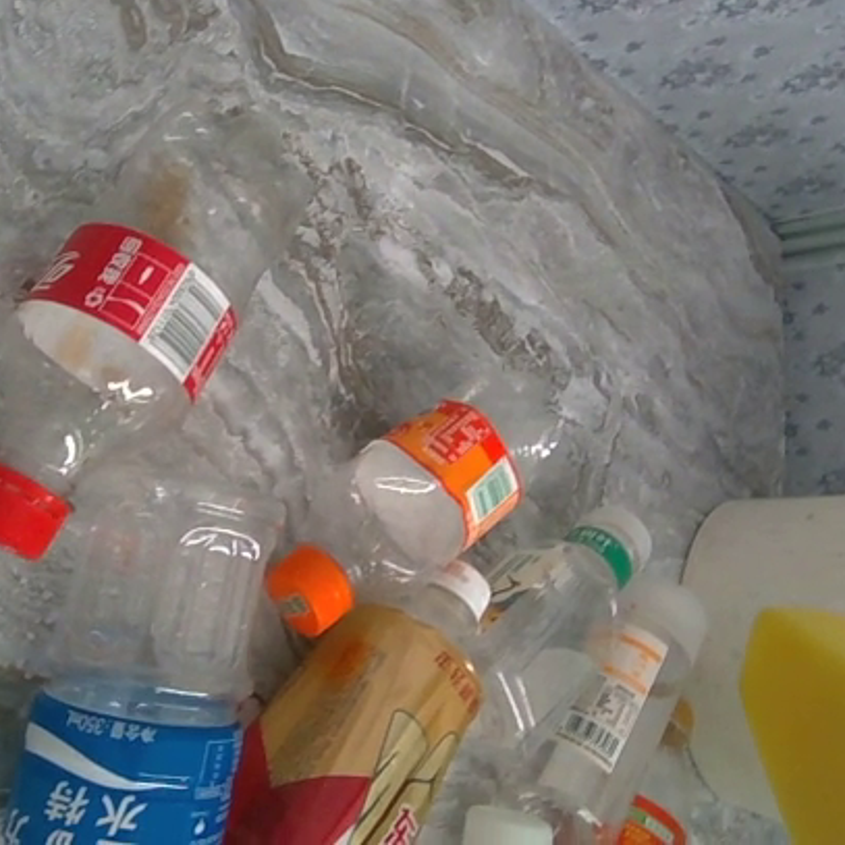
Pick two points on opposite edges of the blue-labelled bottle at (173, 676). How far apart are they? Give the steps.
Real size ≈ 5.9 cm
Edges: (51, 654), (247, 690)
Size in the image = √((247 − 51)² + (690 − 654)²) = 199 px
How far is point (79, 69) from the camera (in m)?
0.296
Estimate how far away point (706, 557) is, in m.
0.573
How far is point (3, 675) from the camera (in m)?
0.257
